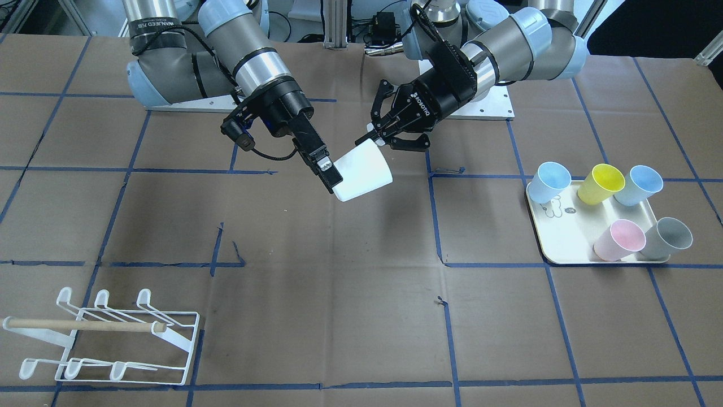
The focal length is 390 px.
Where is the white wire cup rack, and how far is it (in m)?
(166, 356), 0.746 m
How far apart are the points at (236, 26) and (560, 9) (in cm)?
52.9
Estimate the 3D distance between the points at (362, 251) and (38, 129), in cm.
88.1
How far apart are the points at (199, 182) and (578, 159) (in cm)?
96.3
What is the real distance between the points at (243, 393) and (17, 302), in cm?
49.4
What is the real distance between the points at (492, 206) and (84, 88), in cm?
113.0
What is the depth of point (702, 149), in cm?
107.4
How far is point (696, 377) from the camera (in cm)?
77.4
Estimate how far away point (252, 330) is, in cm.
77.7
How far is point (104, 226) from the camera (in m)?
0.871
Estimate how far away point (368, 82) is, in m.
1.127
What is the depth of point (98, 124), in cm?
101.0
